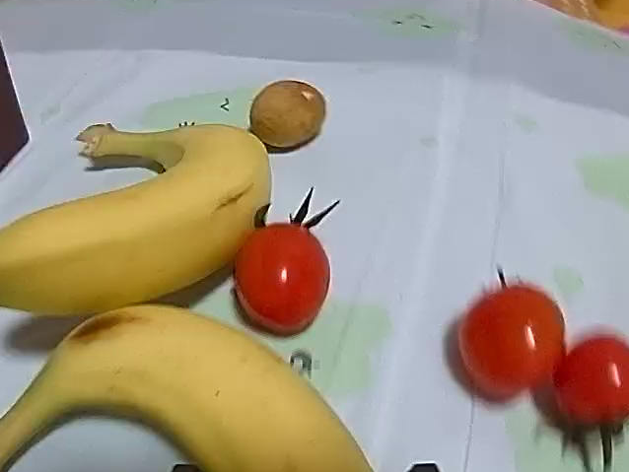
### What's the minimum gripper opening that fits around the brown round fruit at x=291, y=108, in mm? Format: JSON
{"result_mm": 29}

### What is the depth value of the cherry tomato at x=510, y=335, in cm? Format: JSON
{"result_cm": 14.5}

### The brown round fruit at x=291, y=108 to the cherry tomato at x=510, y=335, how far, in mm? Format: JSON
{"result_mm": 123}

